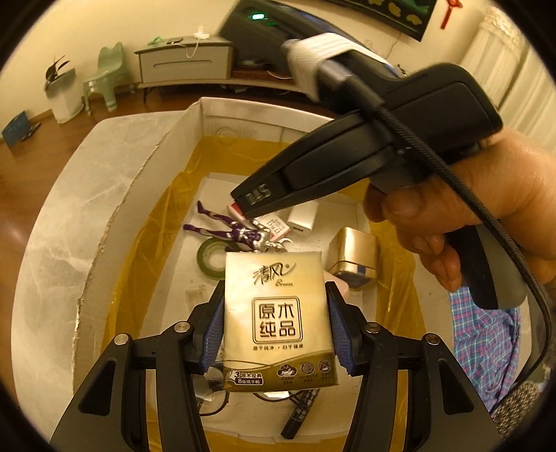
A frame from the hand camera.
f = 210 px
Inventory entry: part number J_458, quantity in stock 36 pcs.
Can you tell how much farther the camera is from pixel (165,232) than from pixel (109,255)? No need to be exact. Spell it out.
eight centimetres
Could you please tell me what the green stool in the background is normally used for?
It is normally used for sitting on.
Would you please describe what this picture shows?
A person's hand is holding a black gripper that grasps a yellow packet with Chinese writing above an open box of assorted small items, with a room in the background.
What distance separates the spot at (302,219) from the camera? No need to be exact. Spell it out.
twenty-four centimetres
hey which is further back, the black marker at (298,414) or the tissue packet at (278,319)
the black marker
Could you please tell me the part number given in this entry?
The part number is J_458.
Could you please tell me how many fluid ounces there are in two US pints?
32 US fluid ounces
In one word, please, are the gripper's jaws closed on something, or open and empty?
Closed
